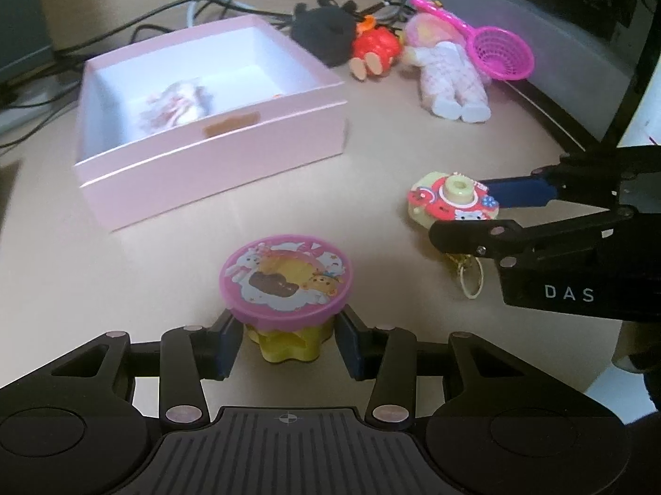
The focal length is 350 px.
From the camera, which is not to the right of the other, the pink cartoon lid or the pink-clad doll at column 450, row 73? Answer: the pink cartoon lid
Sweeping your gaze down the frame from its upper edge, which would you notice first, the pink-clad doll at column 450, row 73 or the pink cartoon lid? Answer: the pink-clad doll
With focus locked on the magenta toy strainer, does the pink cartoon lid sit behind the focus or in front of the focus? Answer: in front of the focus
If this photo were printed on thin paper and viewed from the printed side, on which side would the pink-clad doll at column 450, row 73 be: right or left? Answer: right
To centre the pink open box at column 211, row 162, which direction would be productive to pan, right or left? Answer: left
